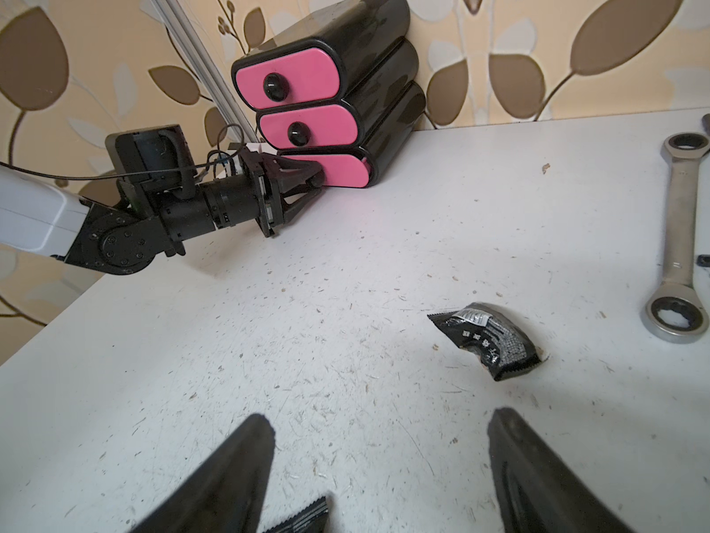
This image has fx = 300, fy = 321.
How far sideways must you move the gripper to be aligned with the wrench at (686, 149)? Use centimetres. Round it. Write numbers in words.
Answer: Right thirty-one centimetres
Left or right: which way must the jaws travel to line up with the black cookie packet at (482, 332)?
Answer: Right
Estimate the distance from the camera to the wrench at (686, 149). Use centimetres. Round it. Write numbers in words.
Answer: Thirty centimetres
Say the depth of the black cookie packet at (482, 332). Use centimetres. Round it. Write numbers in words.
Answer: Twenty-two centimetres
